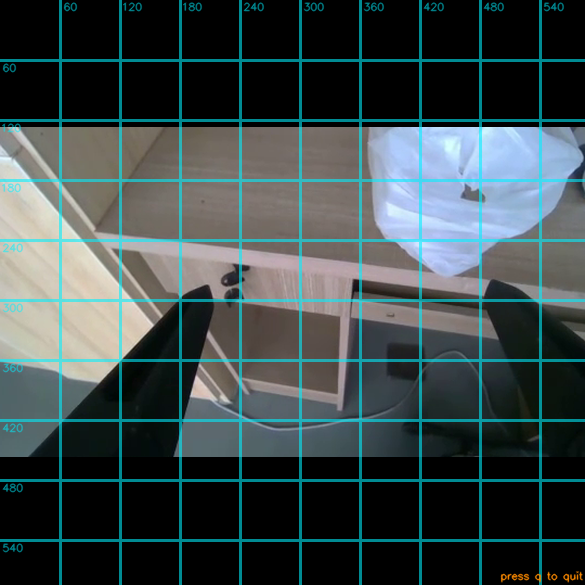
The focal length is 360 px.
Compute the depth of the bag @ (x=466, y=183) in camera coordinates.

Approximately 0.263 m.

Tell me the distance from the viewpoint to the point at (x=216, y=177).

Approximately 0.474 m.

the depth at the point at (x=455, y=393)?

Approximately 0.927 m.

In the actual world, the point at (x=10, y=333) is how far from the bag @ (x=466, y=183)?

Approximately 0.881 m.

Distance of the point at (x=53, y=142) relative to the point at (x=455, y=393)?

Approximately 0.987 m.

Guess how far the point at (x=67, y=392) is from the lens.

Approximately 1.101 m.

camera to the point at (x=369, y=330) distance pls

Approximately 1.059 m.

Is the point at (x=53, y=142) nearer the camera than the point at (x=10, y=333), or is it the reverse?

The point at (x=53, y=142).

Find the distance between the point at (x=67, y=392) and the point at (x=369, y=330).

Approximately 0.956 m.

